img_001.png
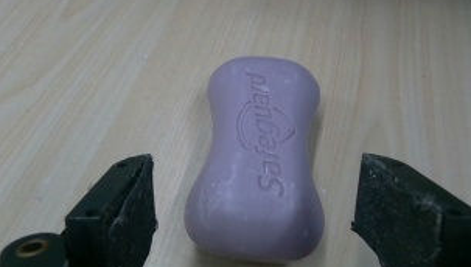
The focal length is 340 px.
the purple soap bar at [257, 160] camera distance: 12.4 cm
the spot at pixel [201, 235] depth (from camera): 11.7 cm
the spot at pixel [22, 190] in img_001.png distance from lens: 14.9 cm
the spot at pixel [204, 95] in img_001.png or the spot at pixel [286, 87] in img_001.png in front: the spot at pixel [286, 87] in img_001.png
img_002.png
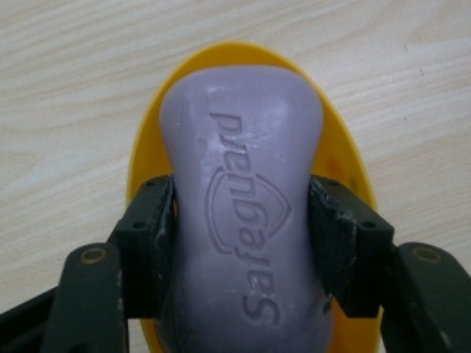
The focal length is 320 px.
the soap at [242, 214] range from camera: 8.0 cm
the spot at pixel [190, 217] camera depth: 8.3 cm
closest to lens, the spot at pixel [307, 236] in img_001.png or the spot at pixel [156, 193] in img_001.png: the spot at pixel [307, 236] in img_001.png
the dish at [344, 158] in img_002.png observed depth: 16.0 cm
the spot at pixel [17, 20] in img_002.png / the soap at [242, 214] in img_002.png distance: 17.7 cm
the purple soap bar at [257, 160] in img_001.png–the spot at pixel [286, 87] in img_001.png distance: 3.7 cm
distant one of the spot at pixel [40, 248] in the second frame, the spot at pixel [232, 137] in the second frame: the spot at pixel [40, 248] in the second frame
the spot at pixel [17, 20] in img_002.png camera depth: 16.6 cm
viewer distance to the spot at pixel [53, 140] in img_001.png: 16.5 cm
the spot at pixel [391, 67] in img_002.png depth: 16.8 cm
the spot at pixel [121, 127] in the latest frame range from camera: 15.9 cm
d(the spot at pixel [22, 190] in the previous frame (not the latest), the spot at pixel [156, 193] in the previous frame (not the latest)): 6.1 cm
